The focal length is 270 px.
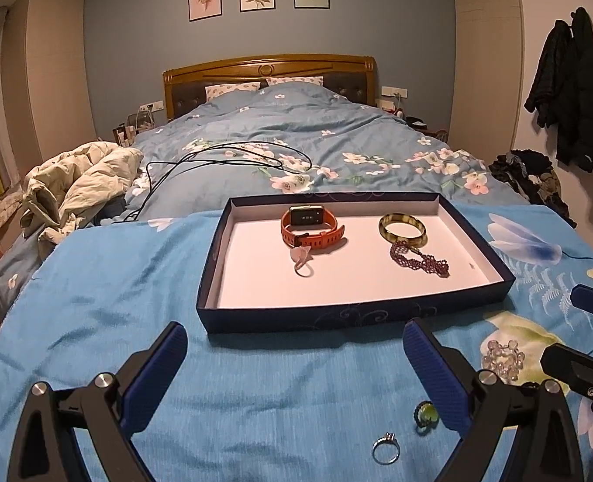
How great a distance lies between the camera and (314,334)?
20.8cm

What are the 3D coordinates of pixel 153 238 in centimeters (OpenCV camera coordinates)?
(-18.8, -0.4, 31.9)

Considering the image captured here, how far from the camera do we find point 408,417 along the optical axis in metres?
0.144

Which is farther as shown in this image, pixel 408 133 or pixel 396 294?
pixel 408 133

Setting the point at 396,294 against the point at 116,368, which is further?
the point at 396,294

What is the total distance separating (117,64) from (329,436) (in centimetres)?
297.2

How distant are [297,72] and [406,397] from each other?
2.299m

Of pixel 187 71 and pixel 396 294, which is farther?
pixel 187 71

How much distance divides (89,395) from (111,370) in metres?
0.162

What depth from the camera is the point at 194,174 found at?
584 mm

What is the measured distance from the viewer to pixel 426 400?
152 mm

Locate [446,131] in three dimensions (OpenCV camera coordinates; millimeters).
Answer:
(1526, -1120, 2276)

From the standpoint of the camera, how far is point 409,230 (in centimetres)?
32.7

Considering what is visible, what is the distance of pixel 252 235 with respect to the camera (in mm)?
323

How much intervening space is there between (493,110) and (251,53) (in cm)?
205.4

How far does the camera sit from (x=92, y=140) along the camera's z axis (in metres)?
2.050

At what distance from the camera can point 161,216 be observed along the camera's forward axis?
0.485 meters
